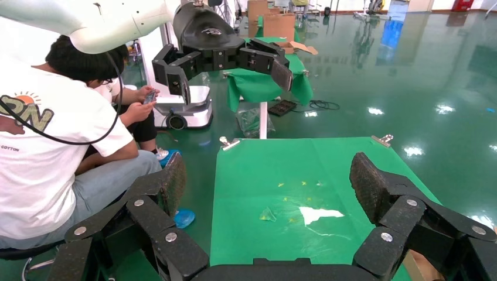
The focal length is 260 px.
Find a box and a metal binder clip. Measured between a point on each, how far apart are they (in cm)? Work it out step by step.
Box: at (278, 23), depth: about 266.0 cm
Metal binder clip: at (384, 140), depth: about 90.1 cm
Gap in the image plane: about 125.5 cm
Depth gap = 266.0 - 90.1 = 175.9 cm
Straight-line distance = sqrt(gap in the image plane^2 + depth gap^2) = sqrt(125.5^2 + 175.9^2) = 216.1 cm
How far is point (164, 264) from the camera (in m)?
0.078
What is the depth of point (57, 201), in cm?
82.7
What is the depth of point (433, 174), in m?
1.674
